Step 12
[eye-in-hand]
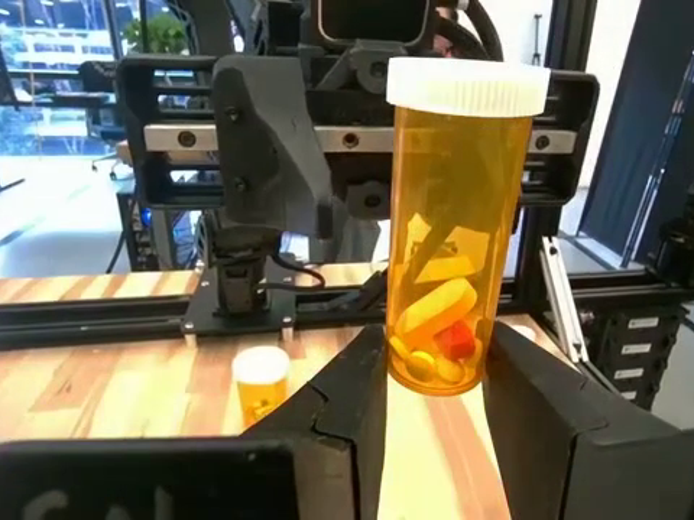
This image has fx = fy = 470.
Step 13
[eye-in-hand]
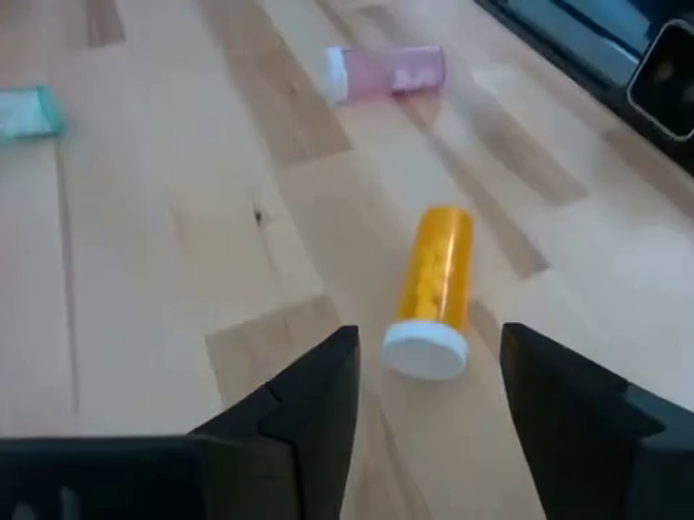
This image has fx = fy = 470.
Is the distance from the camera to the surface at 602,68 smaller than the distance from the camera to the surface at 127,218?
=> No
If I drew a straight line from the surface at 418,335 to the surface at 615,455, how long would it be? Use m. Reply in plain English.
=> distance from the surface at 418,335 to the surface at 615,455 is roughly 0.080m
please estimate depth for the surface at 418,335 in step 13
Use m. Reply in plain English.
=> The surface at 418,335 in step 13 sits 0.137m from the camera.
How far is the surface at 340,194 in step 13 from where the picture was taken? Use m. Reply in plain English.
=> The distance between the lens and the surface at 340,194 in step 13 is 0.213m.
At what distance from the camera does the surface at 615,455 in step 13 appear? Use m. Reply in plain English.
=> In camera coordinates, the surface at 615,455 in step 13 has a depth of 0.059m.
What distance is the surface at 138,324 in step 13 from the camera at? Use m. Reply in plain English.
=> Seen from the camera, the surface at 138,324 in step 13 lies at a depth of 0.174m.
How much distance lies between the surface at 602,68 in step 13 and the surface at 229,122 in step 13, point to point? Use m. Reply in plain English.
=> The real-world distance between the surface at 602,68 in step 13 and the surface at 229,122 in step 13 is approximately 0.221m.
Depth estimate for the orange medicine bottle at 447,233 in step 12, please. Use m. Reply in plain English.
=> Seen from the camera, the orange medicine bottle at 447,233 in step 12 lies at a depth of 0.083m.
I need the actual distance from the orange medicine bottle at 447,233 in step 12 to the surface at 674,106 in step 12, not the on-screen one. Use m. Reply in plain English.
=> The straight-line distance between the orange medicine bottle at 447,233 in step 12 and the surface at 674,106 in step 12 is 3.089m.
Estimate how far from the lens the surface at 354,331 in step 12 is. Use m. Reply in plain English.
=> The distance from the camera to the surface at 354,331 in step 12 is 0.565m.
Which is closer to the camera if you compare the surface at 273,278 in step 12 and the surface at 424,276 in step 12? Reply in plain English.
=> Of the two, the surface at 273,278 in step 12 and the surface at 424,276 in step 12, the one nearest the camera is the surface at 424,276 in step 12.
